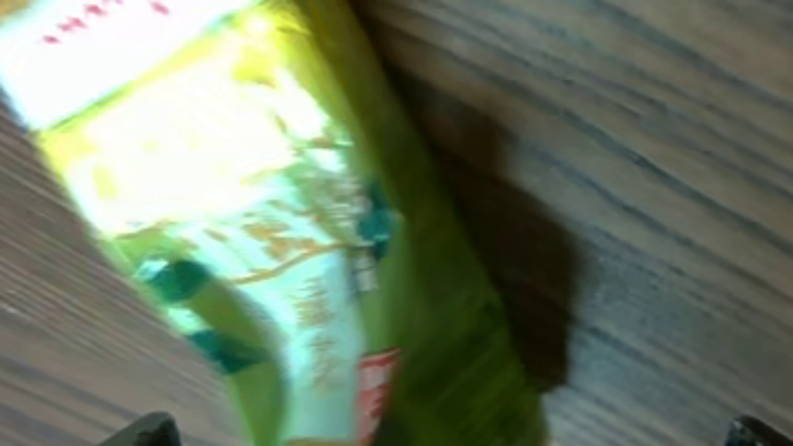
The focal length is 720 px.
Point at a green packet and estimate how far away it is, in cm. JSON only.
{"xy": [169, 41], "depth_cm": 10.2}
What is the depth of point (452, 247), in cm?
13.9
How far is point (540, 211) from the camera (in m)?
0.150
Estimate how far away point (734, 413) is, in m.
0.155
